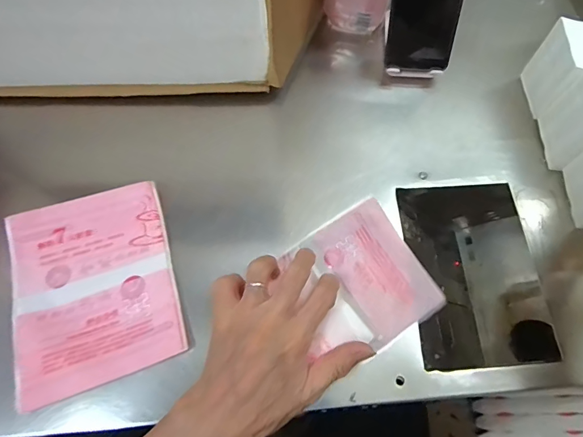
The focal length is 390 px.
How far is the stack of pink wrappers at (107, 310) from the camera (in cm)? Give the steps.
Edge pixels: (64, 202), (101, 386)
Physical size ≈ 16.2 cm
Size in pixels = sqrt((101 - 64)^2 + (386 - 202)^2) = 188 px
Distance from the camera = focal length * physical size / size in pixels = 390 * 16.2 / 188 = 33.6 cm
